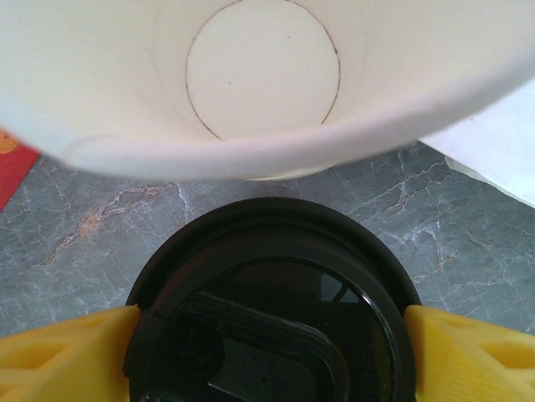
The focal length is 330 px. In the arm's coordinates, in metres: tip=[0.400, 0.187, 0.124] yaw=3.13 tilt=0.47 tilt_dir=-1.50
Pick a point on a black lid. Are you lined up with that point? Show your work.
Black lid: at (267, 293)
Where the gripper would land: (272, 321)
Error right in the picture ~ -0.001 m
Error up in the picture ~ 0.010 m
Picture right, in the arm's axes = (cos(yaw), sin(yaw)) = (cos(3.13), sin(3.13)) = (-1.000, 0.012)
Picture up, in the arm's axes = (-sin(yaw), cos(yaw)) = (-0.012, -1.000)
Move = error right * picture right + error up * picture up = -0.001 * (-1.000, 0.012) + 0.010 * (-0.012, -1.000) = (0.001, -0.010) m
Goal = tip + move = (0.400, 0.187) + (0.001, -0.010) = (0.401, 0.177) m
Length of the move = sqrt(0.001**2 + (-0.010)**2) = 0.010 m
Lined up (within 0.02 m)? 0.010 < 0.02, so yes
